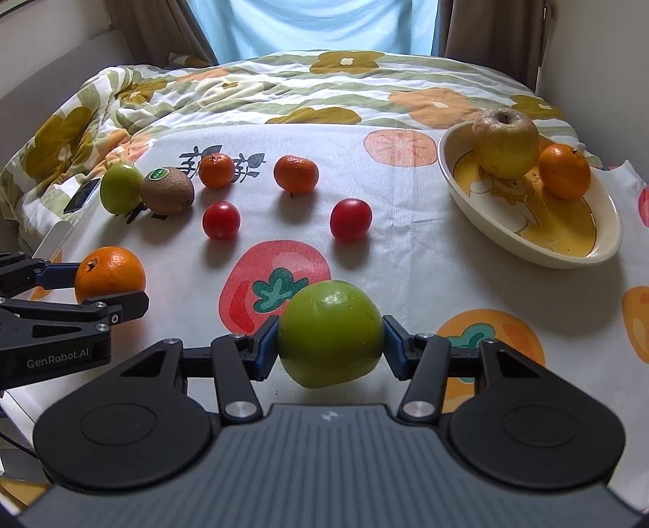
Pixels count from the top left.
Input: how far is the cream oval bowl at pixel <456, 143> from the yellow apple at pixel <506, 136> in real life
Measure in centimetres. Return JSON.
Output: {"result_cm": 5.8}
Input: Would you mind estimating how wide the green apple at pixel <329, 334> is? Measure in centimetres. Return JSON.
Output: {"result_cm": 4.4}
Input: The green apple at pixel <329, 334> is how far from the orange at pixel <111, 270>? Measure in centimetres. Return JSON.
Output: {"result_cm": 14.8}
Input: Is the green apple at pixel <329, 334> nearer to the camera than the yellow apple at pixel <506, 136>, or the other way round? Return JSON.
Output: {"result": "green apple"}
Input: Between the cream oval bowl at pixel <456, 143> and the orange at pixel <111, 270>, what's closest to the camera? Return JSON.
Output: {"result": "orange"}
